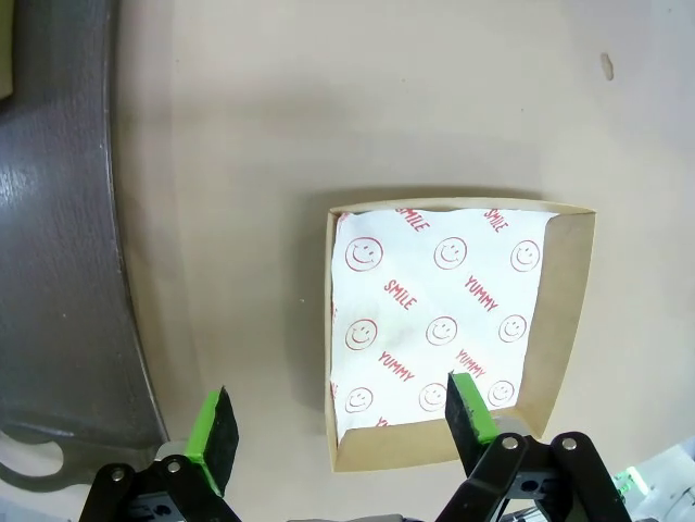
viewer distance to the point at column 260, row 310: 7.6 inches
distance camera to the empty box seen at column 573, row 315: 7.4 inches
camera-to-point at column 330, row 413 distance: 7.4 inches
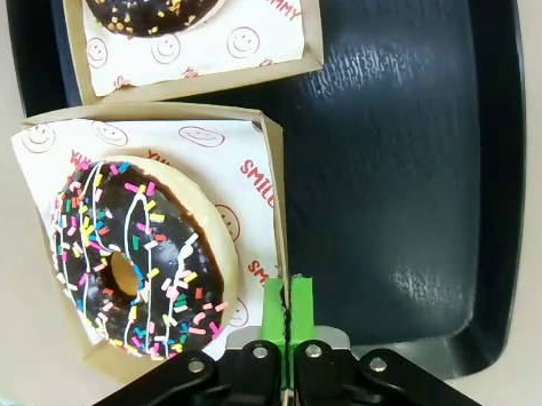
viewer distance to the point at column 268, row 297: 5.3 inches
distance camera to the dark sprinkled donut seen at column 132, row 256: 5.8 inches
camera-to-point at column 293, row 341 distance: 4.4 inches
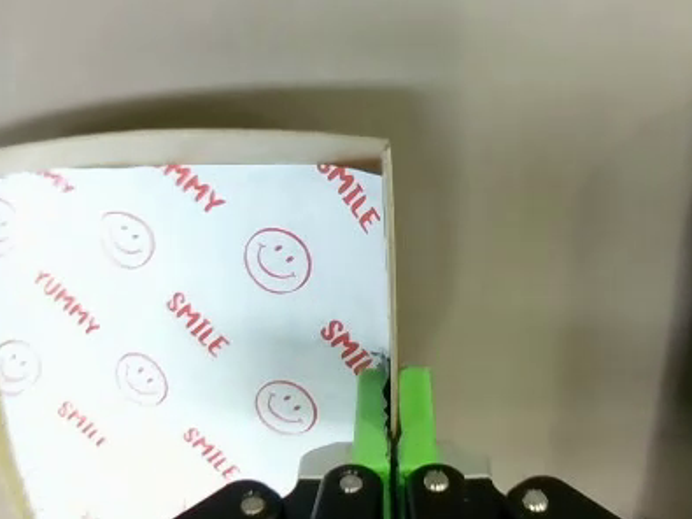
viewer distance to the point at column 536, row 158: 5.7 inches
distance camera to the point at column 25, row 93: 6.3 inches
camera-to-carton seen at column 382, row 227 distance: 5.7 inches
